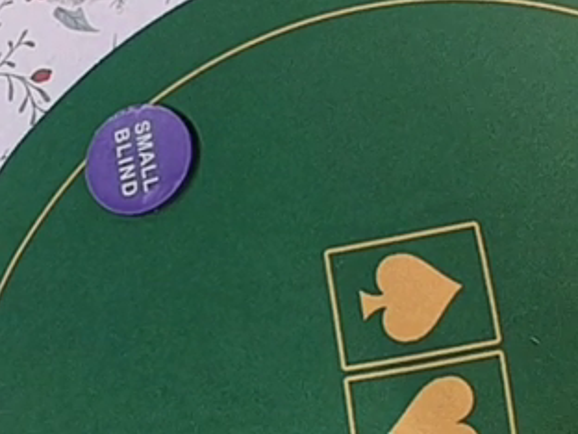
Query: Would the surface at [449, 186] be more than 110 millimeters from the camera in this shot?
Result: Yes
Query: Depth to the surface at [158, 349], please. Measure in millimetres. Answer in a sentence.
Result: The depth is 227 millimeters.
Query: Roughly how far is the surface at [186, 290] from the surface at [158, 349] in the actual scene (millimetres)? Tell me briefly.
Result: Best guess: 24 millimeters.
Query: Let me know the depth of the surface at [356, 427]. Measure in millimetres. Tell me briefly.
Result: 205 millimeters, roughly.
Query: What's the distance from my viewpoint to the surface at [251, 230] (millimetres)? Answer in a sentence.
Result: It's 231 millimeters away.
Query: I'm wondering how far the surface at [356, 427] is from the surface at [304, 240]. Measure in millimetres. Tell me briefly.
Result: About 68 millimeters apart.
